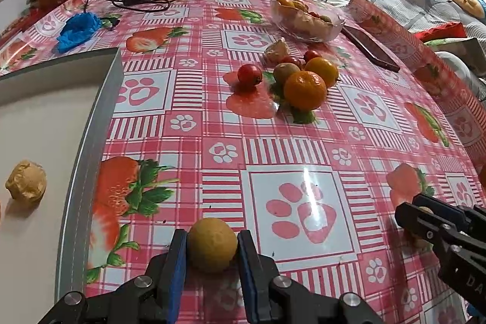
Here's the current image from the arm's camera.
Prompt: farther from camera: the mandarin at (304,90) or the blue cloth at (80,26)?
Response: The blue cloth

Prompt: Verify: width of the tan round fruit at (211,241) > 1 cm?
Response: Yes

